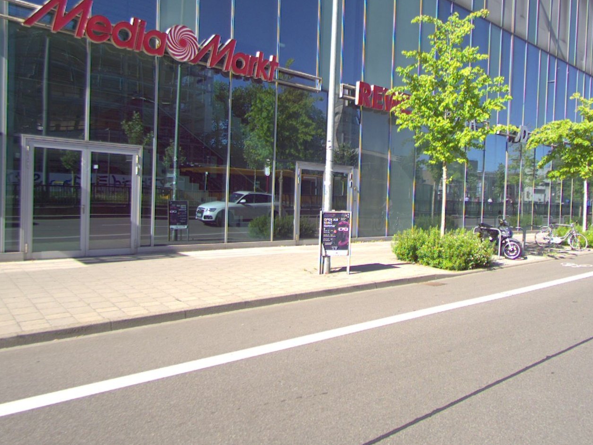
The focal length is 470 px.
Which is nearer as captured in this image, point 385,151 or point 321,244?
point 321,244

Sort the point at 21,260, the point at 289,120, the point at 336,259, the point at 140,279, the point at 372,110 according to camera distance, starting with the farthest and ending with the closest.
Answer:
the point at 289,120 > the point at 372,110 > the point at 336,259 > the point at 21,260 > the point at 140,279

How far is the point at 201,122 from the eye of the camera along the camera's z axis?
11.7 m

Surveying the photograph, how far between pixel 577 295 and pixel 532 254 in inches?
268

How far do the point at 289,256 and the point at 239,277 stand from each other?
2837mm

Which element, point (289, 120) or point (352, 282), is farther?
point (289, 120)

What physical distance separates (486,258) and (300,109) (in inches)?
339

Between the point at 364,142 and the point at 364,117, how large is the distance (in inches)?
31.9

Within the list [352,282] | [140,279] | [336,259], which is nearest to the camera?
[140,279]

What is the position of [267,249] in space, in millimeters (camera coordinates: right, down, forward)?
(-765, 671, 12454)

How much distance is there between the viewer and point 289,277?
8.92 metres

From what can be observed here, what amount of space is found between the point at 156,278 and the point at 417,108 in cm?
854

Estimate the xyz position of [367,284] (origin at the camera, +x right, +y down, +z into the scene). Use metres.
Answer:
(1.35, 1.12, 8.90)

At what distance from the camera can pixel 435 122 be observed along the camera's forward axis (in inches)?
442

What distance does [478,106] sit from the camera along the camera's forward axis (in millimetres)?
11867

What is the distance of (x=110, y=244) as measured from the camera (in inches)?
506

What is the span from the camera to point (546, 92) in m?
23.6

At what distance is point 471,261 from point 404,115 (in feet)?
14.7

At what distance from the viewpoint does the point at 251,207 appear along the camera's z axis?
23157 mm

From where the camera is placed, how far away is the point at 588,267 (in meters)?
12.1

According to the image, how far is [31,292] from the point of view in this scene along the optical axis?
6.95 meters

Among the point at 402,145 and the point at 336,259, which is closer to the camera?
the point at 336,259

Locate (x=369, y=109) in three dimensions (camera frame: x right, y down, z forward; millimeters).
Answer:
(2500, -3695, 15807)
